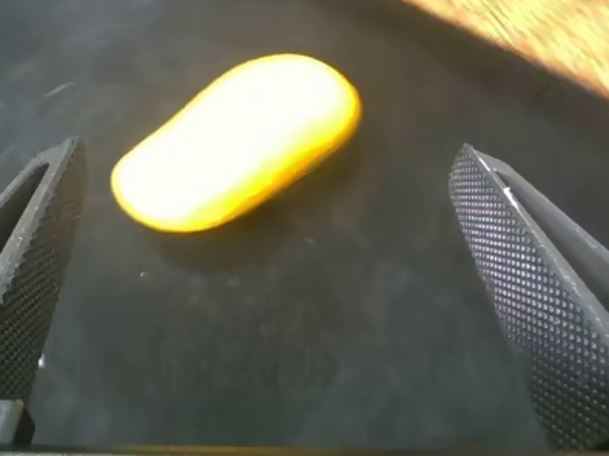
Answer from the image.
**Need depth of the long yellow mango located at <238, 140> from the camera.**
22.6 cm

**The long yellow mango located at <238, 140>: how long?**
11.7 cm

